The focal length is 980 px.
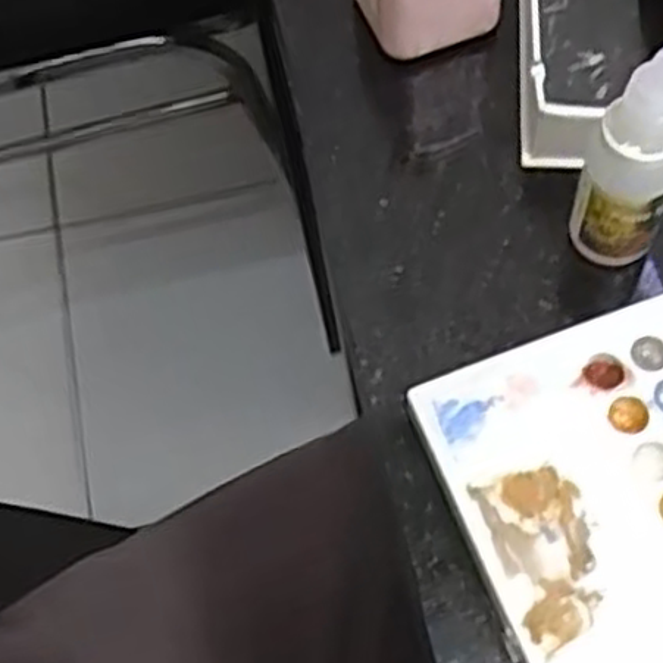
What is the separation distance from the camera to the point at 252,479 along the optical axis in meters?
0.551

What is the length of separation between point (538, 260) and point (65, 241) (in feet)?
3.403

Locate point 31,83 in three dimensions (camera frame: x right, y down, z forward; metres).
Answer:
(-0.246, -0.206, 0.858)

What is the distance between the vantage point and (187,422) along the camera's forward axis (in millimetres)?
1309

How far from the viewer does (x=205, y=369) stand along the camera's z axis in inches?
50.35

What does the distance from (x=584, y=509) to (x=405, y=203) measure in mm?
111

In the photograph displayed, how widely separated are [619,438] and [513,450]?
0.028m

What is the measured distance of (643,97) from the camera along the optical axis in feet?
0.755

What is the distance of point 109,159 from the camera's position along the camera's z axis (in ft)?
3.932

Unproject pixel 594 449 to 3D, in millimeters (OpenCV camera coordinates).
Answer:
(68, 30, 246)

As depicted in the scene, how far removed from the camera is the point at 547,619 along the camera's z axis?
22.7 cm

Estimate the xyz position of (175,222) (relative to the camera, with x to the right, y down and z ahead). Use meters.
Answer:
(-0.190, -0.134, 1.256)

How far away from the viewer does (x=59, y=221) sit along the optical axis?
1245mm

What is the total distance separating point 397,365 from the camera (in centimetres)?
27.5

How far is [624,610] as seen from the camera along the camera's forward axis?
226mm

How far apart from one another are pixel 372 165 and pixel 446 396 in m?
0.090

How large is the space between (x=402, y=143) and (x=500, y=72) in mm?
40

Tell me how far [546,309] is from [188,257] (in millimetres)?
979
